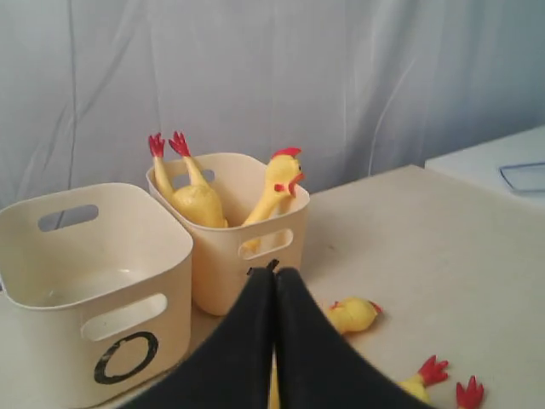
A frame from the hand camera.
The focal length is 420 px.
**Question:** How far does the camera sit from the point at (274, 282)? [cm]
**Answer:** Roughly 10.4 centimetres from the viewpoint.

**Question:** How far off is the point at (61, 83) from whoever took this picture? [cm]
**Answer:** It's roughly 68.0 centimetres from the lens.

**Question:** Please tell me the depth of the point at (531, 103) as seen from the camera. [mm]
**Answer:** The camera is 1495 millimetres from the point at (531, 103).

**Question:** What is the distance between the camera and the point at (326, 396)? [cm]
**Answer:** Approximately 6.1 centimetres.

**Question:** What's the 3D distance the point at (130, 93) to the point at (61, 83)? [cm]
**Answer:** Just about 10.9 centimetres.

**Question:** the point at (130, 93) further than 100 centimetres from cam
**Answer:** Nope.

